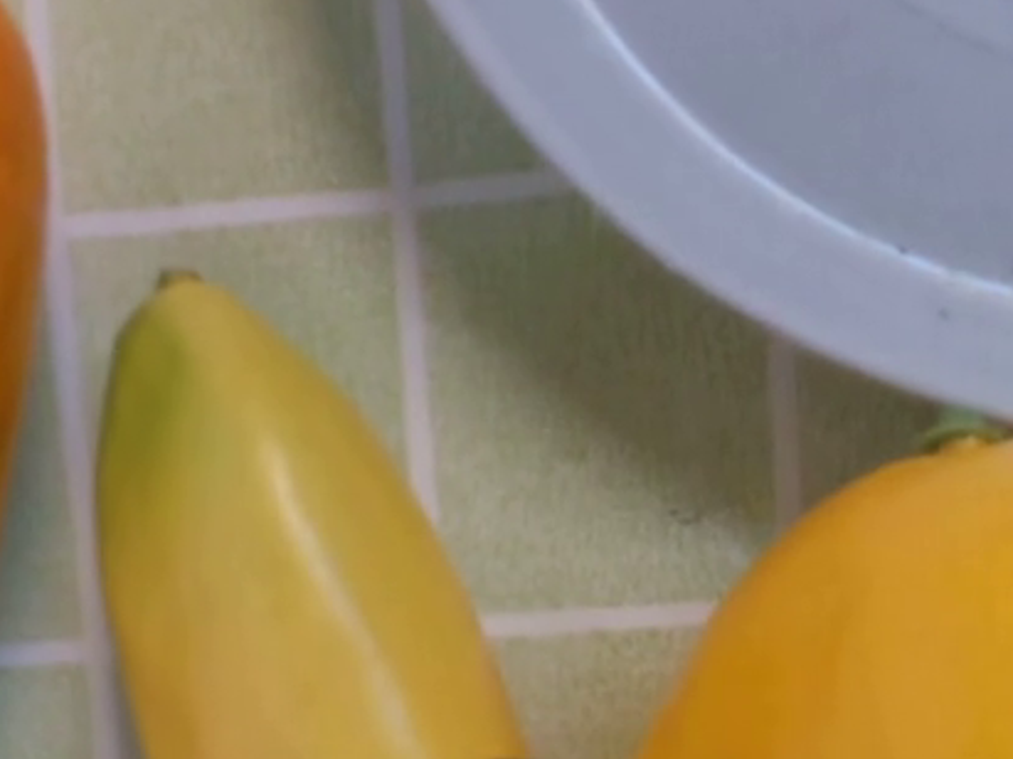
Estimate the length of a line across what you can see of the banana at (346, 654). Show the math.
True size ≈ 3.8 cm
Edges: (134, 712), (476, 620)
Size in pixels = √((476 − 134)² + (712 − 620)²) = 354 px
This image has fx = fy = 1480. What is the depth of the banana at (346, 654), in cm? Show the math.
Depth = focal length × true size / size in pixels = 1480 × 3.8 / 354 = 15.9 cm
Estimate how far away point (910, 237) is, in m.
0.156
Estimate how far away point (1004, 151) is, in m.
0.156
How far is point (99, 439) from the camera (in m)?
0.165
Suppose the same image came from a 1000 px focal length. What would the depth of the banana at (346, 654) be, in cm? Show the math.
Depth = focal length × true size / size in pixels = 1000 × 3.8 / 354 = 10.7 cm
